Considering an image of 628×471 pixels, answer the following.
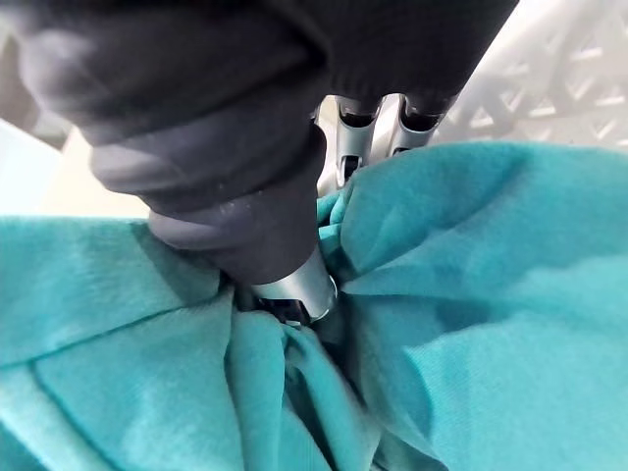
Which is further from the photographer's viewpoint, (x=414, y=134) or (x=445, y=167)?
(x=414, y=134)

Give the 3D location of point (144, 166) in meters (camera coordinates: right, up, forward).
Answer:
(-0.030, 0.015, 0.055)

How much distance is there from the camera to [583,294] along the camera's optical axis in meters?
0.08

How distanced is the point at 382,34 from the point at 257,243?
2.01 inches

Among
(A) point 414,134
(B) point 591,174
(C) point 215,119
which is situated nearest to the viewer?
(C) point 215,119

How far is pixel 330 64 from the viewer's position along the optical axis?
0.06 m

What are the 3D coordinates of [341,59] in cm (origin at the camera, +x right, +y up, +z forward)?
(0.8, 4.2, 6.6)

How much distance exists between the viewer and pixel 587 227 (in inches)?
2.96

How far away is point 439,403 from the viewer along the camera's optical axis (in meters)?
0.08

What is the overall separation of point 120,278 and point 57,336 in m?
0.02

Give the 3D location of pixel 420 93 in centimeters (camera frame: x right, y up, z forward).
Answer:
(3.2, 4.3, 8.4)

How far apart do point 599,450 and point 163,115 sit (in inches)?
4.73

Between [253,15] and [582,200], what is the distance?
0.286 feet

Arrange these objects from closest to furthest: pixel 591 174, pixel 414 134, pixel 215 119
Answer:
pixel 215 119, pixel 591 174, pixel 414 134

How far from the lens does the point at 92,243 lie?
0.07 metres

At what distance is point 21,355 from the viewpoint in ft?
0.19

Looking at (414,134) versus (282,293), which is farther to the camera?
(414,134)

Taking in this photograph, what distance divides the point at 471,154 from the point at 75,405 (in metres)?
0.11

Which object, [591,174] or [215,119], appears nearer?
[215,119]

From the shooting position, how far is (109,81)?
45 millimetres

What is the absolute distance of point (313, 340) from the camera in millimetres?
86

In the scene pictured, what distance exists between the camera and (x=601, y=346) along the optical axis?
0.07 meters

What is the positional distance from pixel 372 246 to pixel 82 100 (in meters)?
0.07
